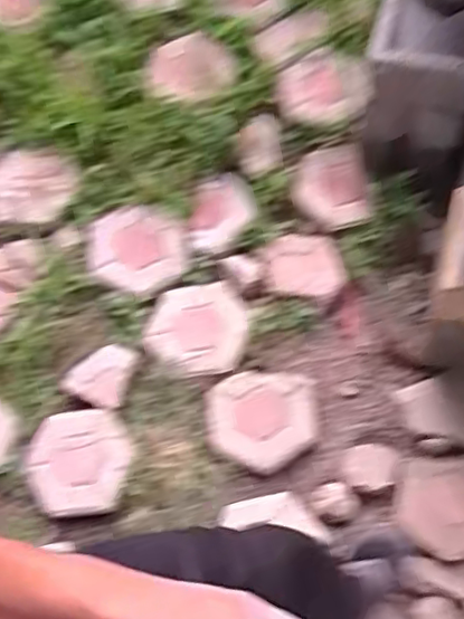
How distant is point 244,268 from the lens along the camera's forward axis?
1.472 m

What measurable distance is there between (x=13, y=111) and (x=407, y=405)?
106.8cm

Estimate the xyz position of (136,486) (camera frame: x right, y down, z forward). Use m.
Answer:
(-0.178, 0.343, 1.305)

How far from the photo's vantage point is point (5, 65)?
1.610 metres

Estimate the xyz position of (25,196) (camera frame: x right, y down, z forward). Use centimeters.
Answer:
(-43.3, -23.0, 153.9)

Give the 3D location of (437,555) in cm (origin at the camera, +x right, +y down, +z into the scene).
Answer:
(37.0, 44.4, 117.6)

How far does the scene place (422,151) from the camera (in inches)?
55.32

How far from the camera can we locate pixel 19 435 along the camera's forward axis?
1364 millimetres

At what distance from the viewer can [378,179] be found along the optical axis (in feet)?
4.805

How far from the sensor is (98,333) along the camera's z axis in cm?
144.0

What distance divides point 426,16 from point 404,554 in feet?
3.196

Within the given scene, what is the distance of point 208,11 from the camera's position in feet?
5.526

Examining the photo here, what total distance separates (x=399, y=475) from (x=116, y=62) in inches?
42.87

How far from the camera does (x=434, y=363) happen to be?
131.9 centimetres

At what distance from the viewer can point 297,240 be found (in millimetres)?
1504

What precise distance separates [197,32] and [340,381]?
88.8cm

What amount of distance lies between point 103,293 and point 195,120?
0.423 meters
